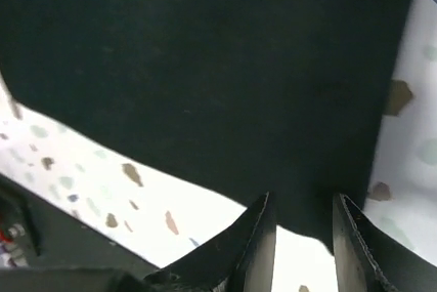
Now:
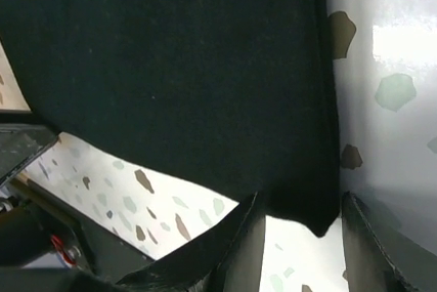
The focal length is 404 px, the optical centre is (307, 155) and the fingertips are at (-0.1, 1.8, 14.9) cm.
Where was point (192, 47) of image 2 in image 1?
[251, 80]
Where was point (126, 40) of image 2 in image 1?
[168, 55]
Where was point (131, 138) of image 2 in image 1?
[149, 142]
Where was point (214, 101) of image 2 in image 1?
[261, 128]
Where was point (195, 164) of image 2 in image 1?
[226, 177]
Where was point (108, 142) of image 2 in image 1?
[115, 140]
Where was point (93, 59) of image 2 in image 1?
[111, 59]
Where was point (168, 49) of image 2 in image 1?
[220, 75]
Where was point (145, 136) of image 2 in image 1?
[170, 144]
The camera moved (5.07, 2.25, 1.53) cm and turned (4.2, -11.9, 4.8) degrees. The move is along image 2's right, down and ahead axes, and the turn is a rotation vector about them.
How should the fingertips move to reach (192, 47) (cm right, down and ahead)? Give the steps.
Same point in image 1: (251, 80)
Lens distortion: small
With the camera's turn undone = (251, 80) rotated by (-4.2, 11.9, -4.8) degrees = (331, 112)
Disparity in x = 331 − 192 = 139 px
Pixels from centre = 331 − 307 = 24 px
Depth = (focal length × move right − pixels from centre × move ahead) ÷ disparity = (404 × 5.07 − 24 × 1.53) ÷ 139 = (2048.28 − 36.72) ÷ 139 = 2011.56 ÷ 139 = 14.5 cm
Right of the camera = (x − centre x) × depth ÷ focal length = (192 − 307) × 14.5 ÷ 404 = -4.1 cm
Down from the camera = (y − centre y) × depth ÷ focal length = (47 − 155) × 14.5 ÷ 404 = -3.9 cm
From the fingertips = (right, down, depth) − fingertips = (-4.1, -3.9, 14.5) − (-0.1, 1.8, 14.9) = (-4.0, -5.7, -0.4) cm
Between the fingers? no
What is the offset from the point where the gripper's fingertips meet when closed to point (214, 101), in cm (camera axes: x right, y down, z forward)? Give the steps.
Same point in image 1: (261, 128)
Lens distortion: small
With the camera's turn undone = (261, 128) rotated by (-4.2, 11.9, -4.8) degrees = (344, 158)
Disparity in x = 344 − 214 = 130 px
Pixels from centre = 344 − 307 = 37 px
Depth = (focal length × move right − pixels from centre × move ahead) ÷ disparity = (404 × 5.07 − 37 × 1.53) ÷ 130 = (2048.28 − 56.61) ÷ 130 = 1991.67 ÷ 130 = 15.3 cm
Right of the camera = (x − centre x) × depth ÷ focal length = (214 − 307) × 15.3 ÷ 404 = -3.5 cm
Down from the camera = (y − centre y) × depth ÷ focal length = (101 − 155) × 15.3 ÷ 404 = -2.0 cm
From the fingertips = (right, down, depth) − fingertips = (-3.5, -2.0, 15.3) − (-0.1, 1.8, 14.9) = (-3.4, -3.8, 0.4) cm
Between the fingers? no
